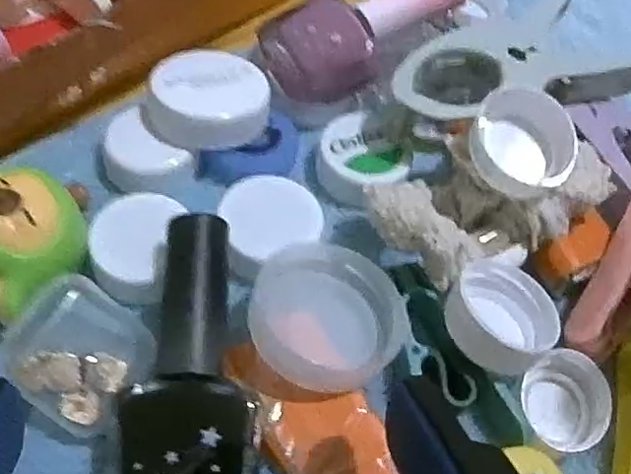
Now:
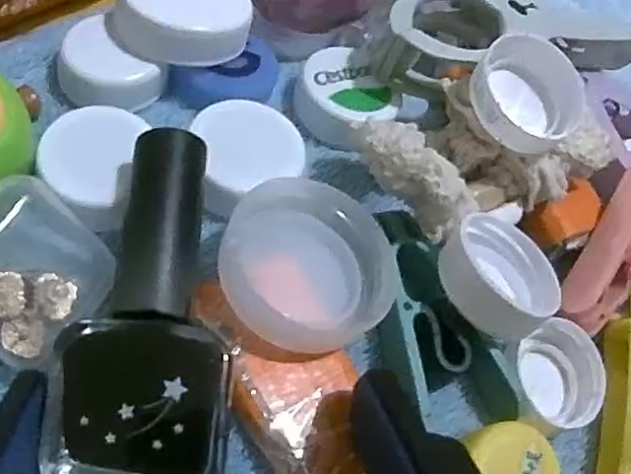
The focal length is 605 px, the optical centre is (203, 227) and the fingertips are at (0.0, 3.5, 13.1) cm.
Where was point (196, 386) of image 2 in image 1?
[228, 432]
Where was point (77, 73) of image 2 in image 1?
[119, 163]
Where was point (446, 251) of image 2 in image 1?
[451, 298]
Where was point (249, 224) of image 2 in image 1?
[272, 286]
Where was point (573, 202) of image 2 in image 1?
[578, 236]
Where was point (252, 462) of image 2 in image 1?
out of view
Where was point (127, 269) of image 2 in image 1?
[166, 341]
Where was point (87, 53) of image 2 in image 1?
[126, 145]
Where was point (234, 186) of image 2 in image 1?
[257, 255]
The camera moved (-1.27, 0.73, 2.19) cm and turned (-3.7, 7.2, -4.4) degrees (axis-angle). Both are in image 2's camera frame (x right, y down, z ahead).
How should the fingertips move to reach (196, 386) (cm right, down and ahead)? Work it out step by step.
Same point in image 1: (228, 432)
Lens distortion: small
Without the rotation = (228, 432) rotated by (3.7, -7.2, 4.4) degrees = (138, 388)
Parallax in x = 138 − 196 = -58 px
Pixels from centre = 138 − 203 = -65 px
Depth = (focal length × move right − pixels from centre × move ahead) ÷ parallax = (605 × (-1.27) − (-65) × 2.19) ÷ (-58) = (-768.35 − (-142.35)) ÷ (-58) = -626 ÷ (-58) = 10.8 cm
Right of the camera = (x − centre x) × depth ÷ focal length = (196 − 203) × 10.8 ÷ 605 = -0.1 cm
Down from the camera = (y − centre y) × depth ÷ focal length = (386 − 227) × 10.8 ÷ 605 = 2.8 cm
Offset = (right, down, depth) − fingertips = (-0.1, 2.8, 10.8) − (0.0, 3.5, 13.1) = (-0.1, -0.7, -2.3) cm
Is that point where the fingertips would close? maybe
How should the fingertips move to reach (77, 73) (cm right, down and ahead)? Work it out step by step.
Same point in image 1: (119, 163)
Lens distortion: too large to triangulate
Depth ≈ 15.4 cm
Right of the camera ≈ -3.3 cm
Down from the camera ≈ -4.1 cm
Offset = (right, down, depth) − fingertips = (-3.3, -4.1, 15.4) − (0.0, 3.5, 13.1) = (-3.3, -7.6, 2.3) cm
Is that point where the fingertips would close? no
